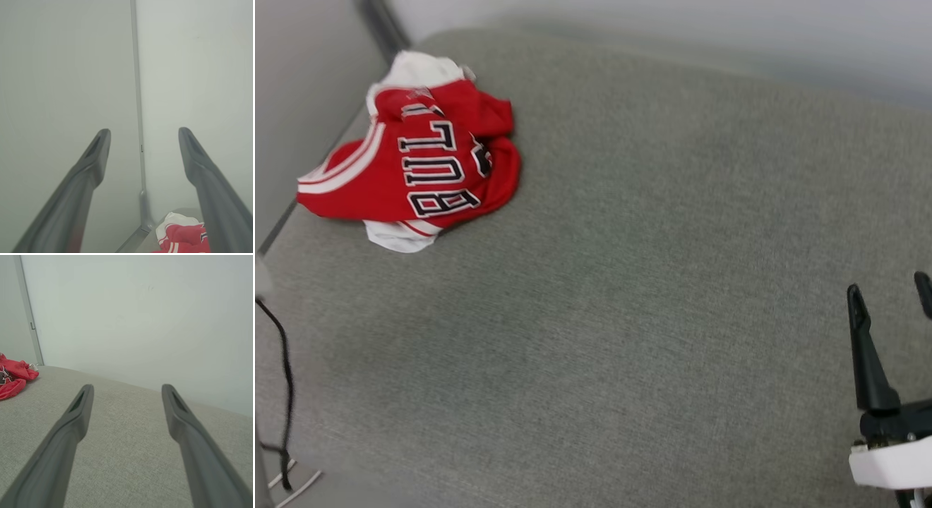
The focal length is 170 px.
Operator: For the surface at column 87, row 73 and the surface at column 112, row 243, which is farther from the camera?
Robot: the surface at column 112, row 243
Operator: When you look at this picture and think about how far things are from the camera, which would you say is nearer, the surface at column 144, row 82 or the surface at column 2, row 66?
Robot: the surface at column 2, row 66
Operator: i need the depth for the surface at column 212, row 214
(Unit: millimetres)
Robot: 57 mm
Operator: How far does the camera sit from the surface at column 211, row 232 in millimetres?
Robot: 57 mm
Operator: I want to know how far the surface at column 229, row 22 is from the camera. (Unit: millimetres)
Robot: 515 mm
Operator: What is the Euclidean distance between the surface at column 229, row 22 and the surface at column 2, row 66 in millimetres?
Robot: 661 mm
